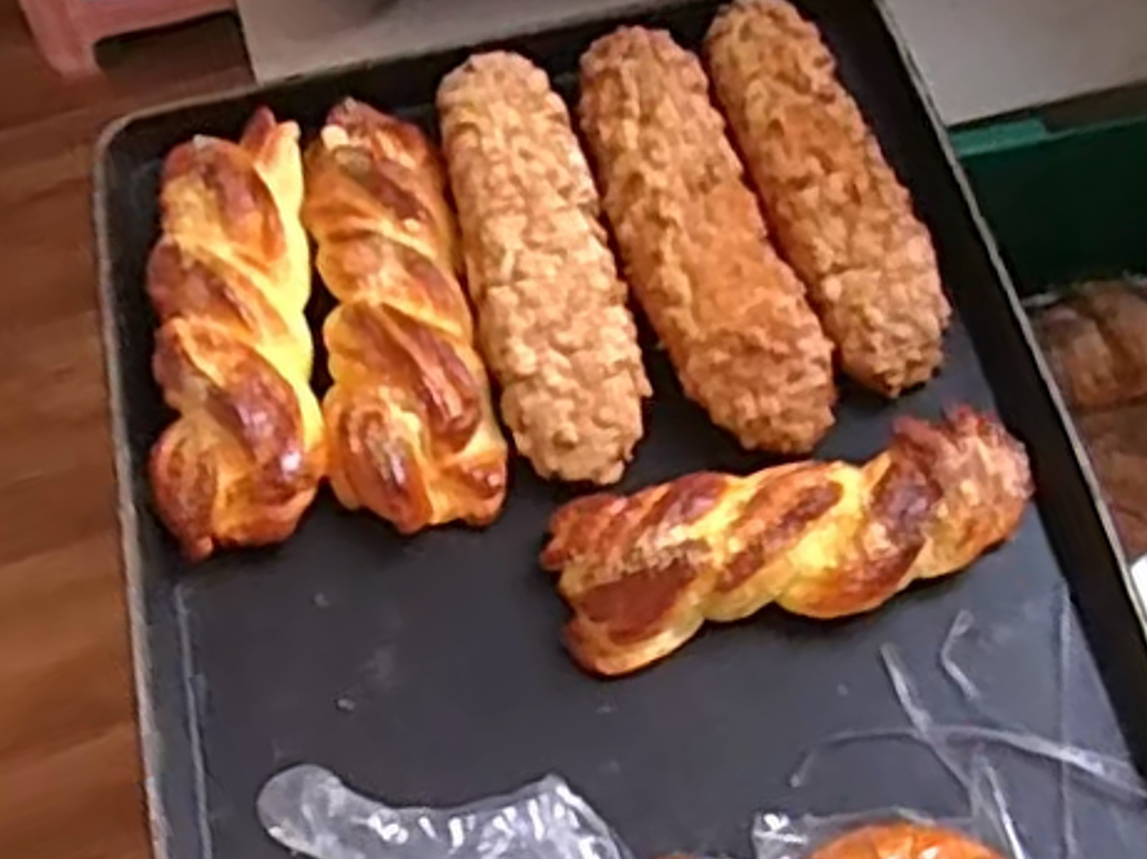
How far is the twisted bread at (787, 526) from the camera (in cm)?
62.5
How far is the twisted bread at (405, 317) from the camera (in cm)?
67.8
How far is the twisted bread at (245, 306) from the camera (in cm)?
67.1
